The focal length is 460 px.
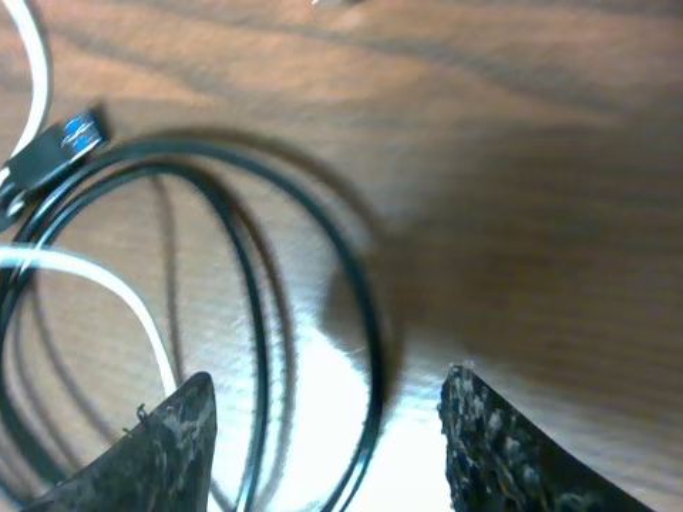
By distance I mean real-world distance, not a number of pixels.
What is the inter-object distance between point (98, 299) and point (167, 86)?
7.4 cm

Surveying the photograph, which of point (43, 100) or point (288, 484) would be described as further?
point (43, 100)

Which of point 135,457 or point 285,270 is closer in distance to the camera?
point 135,457

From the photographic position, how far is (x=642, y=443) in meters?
0.103

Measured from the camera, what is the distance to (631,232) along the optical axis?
0.102 m

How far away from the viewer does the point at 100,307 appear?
0.151 metres

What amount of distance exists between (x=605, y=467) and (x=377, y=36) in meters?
0.115

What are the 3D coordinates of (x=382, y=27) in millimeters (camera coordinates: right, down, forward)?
(10, -58, 116)

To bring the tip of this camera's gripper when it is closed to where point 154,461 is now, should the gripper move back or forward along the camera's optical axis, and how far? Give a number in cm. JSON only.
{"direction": "back", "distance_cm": 2.8}

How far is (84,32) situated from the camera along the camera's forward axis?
147mm

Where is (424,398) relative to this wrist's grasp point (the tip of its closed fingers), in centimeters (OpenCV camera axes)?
(2.5, 0.2, 2.3)

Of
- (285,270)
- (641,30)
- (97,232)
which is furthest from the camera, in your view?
(97,232)

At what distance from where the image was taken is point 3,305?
16.7 centimetres

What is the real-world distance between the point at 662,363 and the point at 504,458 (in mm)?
51

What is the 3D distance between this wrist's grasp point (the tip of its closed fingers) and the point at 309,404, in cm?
3.5

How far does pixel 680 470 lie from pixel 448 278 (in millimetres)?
63

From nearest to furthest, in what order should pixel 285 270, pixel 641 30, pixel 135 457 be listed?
1. pixel 135 457
2. pixel 641 30
3. pixel 285 270

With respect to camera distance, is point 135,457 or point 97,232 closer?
point 135,457

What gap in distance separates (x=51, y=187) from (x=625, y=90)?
0.169 m

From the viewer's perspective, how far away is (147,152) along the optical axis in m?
0.141

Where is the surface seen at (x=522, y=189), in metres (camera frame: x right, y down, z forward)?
(0.042, -0.015, 0.108)

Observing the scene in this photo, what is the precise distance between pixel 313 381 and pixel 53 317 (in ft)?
0.329

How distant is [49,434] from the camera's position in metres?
0.163

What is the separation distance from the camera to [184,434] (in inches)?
3.15

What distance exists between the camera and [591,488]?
59mm

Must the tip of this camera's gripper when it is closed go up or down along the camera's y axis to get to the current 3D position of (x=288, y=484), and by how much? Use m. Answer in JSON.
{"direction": "down", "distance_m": 0.031}

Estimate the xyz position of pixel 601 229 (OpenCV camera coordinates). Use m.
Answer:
(0.057, -0.006, 0.104)
